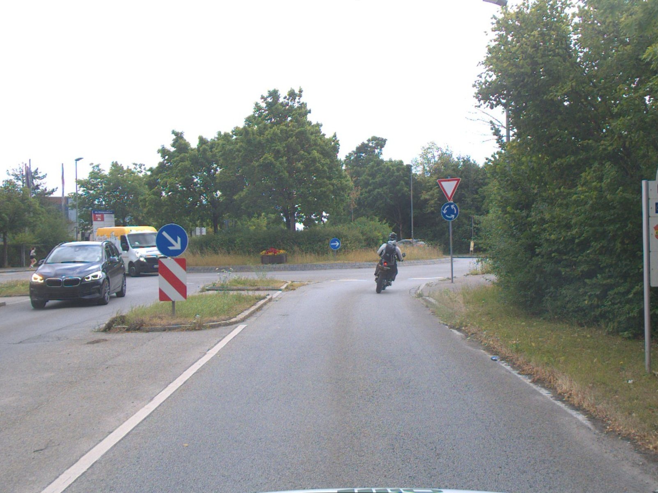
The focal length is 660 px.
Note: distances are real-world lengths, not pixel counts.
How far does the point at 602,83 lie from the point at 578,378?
4852 mm

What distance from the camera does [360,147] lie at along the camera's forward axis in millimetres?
79692

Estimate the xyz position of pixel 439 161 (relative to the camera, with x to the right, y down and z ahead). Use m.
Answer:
(10.91, -7.99, 65.19)

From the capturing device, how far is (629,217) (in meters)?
9.09

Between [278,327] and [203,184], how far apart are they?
2986cm

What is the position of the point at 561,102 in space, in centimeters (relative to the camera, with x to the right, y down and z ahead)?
(387, -228, 1091)

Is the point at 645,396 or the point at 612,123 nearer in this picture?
the point at 645,396

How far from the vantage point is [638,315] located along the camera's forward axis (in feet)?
31.8

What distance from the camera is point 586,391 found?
6477 mm

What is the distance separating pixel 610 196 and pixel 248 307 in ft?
27.5

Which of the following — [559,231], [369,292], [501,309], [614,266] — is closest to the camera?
[614,266]

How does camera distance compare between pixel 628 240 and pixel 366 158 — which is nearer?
pixel 628 240

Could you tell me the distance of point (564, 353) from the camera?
8.83 metres

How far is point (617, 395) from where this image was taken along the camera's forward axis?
6.53 m

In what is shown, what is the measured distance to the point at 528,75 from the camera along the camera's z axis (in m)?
10.6

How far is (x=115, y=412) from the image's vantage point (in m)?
6.13

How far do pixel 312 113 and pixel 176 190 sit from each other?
30.4 ft

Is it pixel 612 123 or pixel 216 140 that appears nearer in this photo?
pixel 612 123

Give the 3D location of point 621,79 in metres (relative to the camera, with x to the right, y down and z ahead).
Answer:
(4.30, -2.33, 9.59)

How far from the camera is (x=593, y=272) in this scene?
1113cm

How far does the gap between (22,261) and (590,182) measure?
161ft

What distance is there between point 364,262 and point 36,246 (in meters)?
30.7

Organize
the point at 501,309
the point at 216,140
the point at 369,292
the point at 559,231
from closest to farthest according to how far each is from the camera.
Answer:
the point at 559,231
the point at 501,309
the point at 369,292
the point at 216,140
